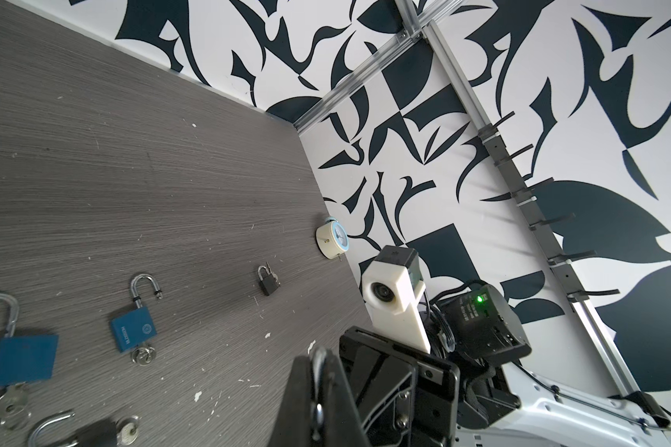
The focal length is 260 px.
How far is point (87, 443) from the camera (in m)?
0.232
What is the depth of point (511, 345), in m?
0.233
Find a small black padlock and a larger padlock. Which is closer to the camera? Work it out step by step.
Small black padlock: at (269, 280), depth ≈ 48.3 cm
Larger padlock: at (25, 354), depth ≈ 22.3 cm
Compare the depths: 22.3 < 48.3
Answer: larger padlock
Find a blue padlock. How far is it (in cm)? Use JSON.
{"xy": [134, 328], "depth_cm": 29.0}
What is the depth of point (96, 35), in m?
0.424
